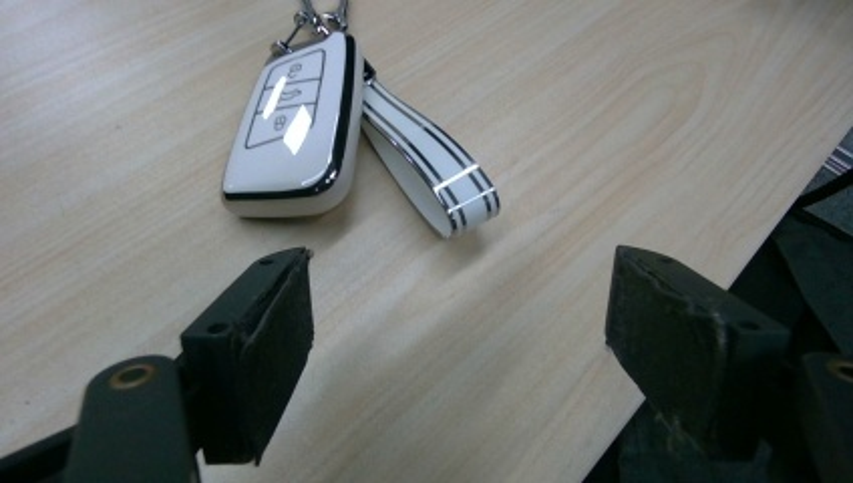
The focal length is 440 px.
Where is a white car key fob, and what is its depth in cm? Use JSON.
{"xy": [292, 164], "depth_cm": 12.6}
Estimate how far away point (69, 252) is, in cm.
13.0
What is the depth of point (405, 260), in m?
0.138
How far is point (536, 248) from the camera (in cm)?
14.3
